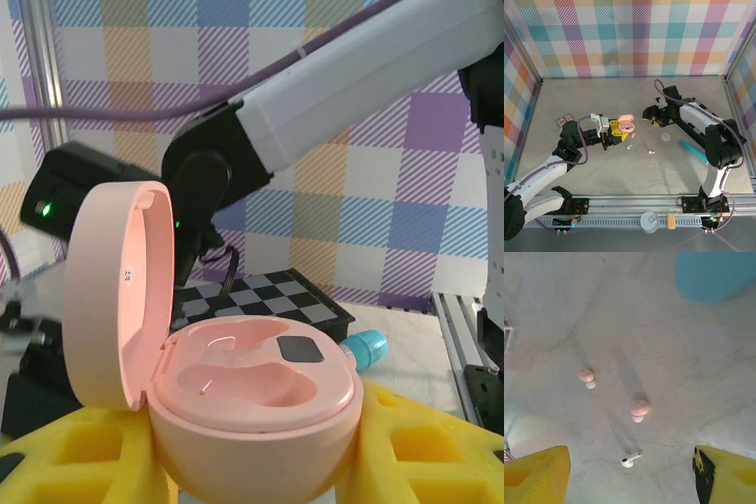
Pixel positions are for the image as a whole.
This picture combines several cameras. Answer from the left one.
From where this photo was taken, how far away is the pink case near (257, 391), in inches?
roughly 2.8 in
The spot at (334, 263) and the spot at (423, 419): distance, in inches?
roughly 28.2 in
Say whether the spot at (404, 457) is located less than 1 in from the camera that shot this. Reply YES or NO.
NO
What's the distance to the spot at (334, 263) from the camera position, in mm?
roughly 774 mm
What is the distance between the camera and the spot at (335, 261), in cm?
roughly 77.1 cm
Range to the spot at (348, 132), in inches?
roughly 26.9 in
